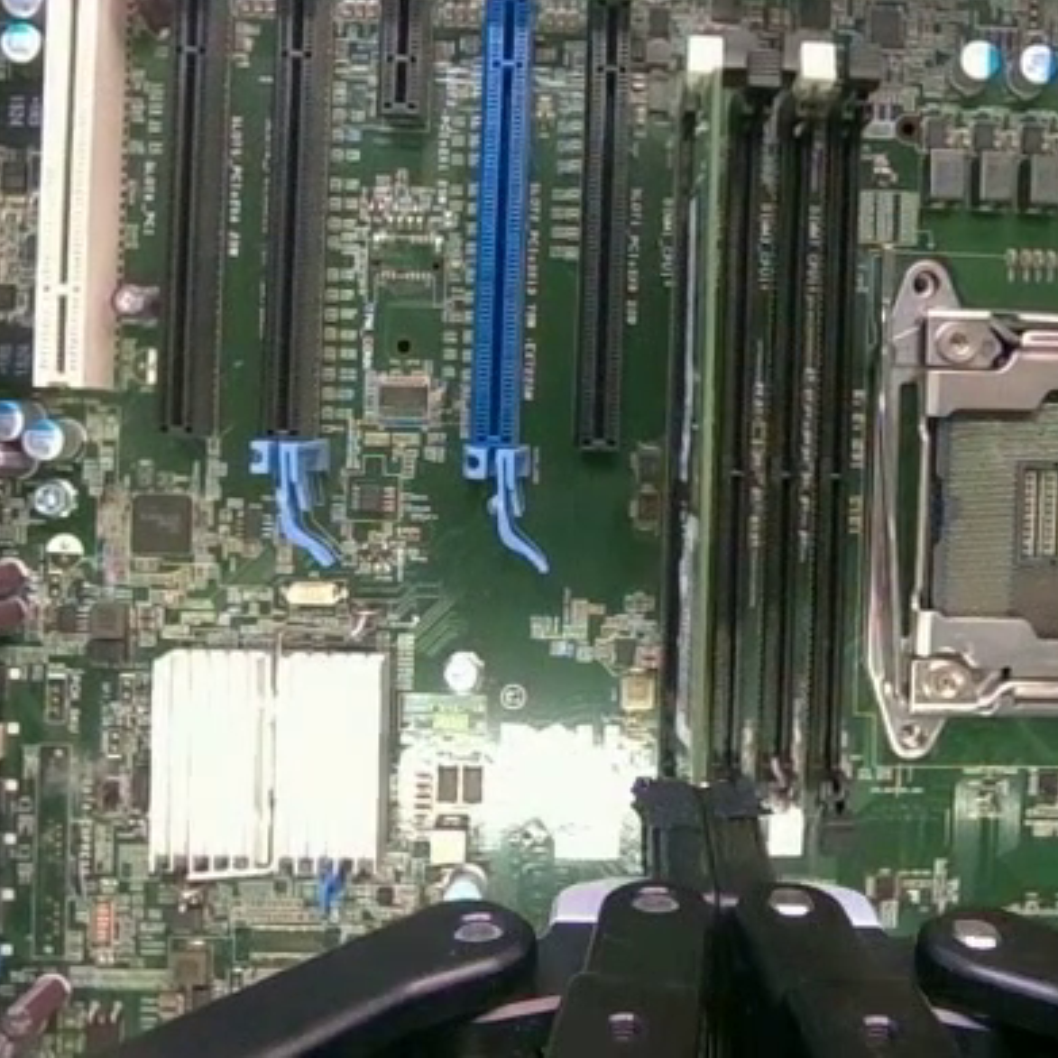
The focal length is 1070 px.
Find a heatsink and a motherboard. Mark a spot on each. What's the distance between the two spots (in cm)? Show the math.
Heatsink: at (250, 726), depth ≈ 20.9 cm
Motherboard: at (772, 274), depth ≈ 22.2 cm
Offset across the image ≈ 13.8 cm
Depth offset = 22.2 - 20.9 = 1.3 cm
Total distance = sqrt(offset across the image^2 + depth offset^2) = sqrt(13.8^2 + 1.3^2) = 13.9 cm
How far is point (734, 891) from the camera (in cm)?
11.0
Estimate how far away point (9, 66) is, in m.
0.21
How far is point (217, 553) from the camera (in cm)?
21.7
